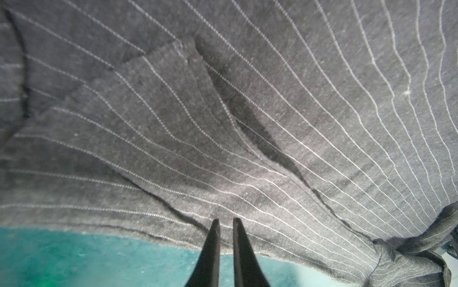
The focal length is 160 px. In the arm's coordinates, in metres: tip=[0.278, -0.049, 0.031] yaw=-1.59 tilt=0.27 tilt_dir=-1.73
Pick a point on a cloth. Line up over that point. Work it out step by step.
Cloth: at (275, 114)
Where the gripper would land: (216, 200)
Offset right in the picture ~ 0.038 m
Offset up in the picture ~ 0.057 m
Picture right, in the arm's axes = (cos(yaw), sin(yaw)) = (cos(-1.59), sin(-1.59)) = (-0.019, -1.000)
Picture up, in the arm's axes = (-sin(yaw), cos(yaw)) = (1.000, -0.019)
Move = offset right * picture right + offset up * picture up = 0.038 * (-0.019, -1.000) + 0.057 * (1.000, -0.019) = (0.056, -0.039) m
Target = tip + move = (0.278, -0.049) + (0.056, -0.039) = (0.334, -0.088) m
Length of the move = sqrt(0.056**2 + (-0.039)**2) = 0.068 m
Already lined up (within 0.02 m)? 0.068 >= 0.02, so no
